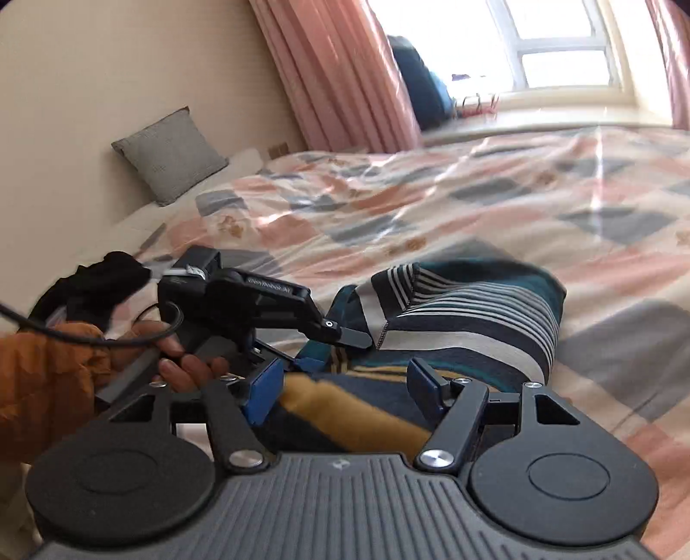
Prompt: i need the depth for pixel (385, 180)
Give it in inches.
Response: Around 32.1 in.

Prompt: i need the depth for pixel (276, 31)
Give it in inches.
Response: Around 55.1 in.

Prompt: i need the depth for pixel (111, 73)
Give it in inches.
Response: Around 34.6 in.

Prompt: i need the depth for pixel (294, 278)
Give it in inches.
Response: Around 21.4 in.

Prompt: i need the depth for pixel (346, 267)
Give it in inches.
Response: Around 20.6 in.

